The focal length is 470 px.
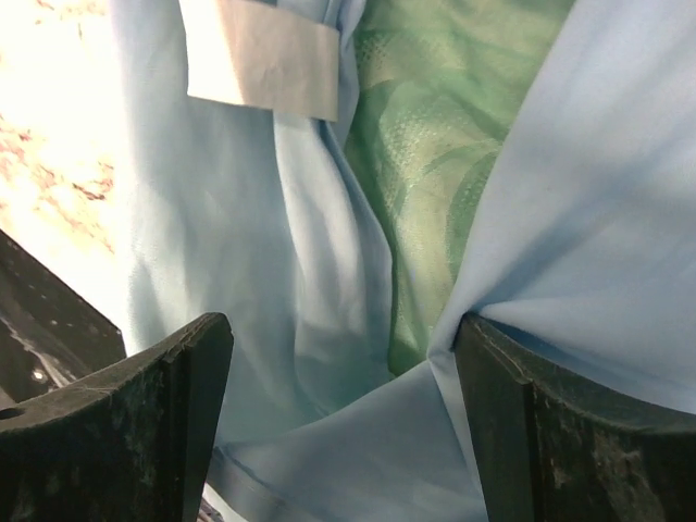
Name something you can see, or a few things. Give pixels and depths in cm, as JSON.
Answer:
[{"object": "white tag", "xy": [263, 54], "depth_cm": 14.0}]

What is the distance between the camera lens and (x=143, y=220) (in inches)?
5.82

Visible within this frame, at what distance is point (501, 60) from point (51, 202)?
0.28 meters

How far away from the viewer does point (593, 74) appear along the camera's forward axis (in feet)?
0.43

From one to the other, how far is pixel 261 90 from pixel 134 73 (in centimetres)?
3.9

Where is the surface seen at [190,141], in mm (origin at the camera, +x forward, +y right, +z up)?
(150, -50, 38)

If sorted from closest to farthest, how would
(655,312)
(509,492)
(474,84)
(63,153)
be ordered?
(509,492)
(655,312)
(474,84)
(63,153)

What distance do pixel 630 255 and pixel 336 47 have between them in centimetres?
11.2

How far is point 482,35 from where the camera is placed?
0.15 m

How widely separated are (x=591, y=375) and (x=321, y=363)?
0.09m

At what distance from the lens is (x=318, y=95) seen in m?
0.15

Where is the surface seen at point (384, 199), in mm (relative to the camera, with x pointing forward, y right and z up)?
(178, 14, 23)

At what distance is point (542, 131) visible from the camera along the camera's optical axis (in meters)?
0.14

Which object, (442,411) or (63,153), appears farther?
(63,153)

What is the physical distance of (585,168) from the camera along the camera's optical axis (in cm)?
13.3

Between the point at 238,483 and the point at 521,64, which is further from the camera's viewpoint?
the point at 238,483

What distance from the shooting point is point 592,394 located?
81 millimetres

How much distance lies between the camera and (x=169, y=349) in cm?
11.0
